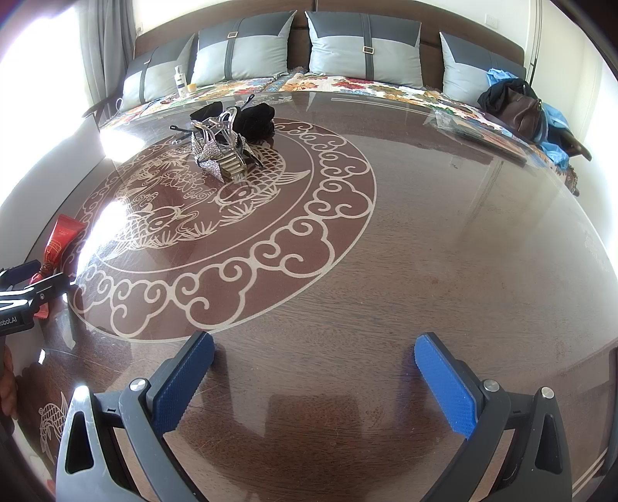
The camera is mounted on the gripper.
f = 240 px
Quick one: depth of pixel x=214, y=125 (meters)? About 0.178 m.
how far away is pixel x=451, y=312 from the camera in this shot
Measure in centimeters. About 12.2 cm.
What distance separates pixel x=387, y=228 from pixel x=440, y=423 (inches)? About 5.1 in.
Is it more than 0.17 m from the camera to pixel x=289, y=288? No.
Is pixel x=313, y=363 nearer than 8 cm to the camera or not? No.
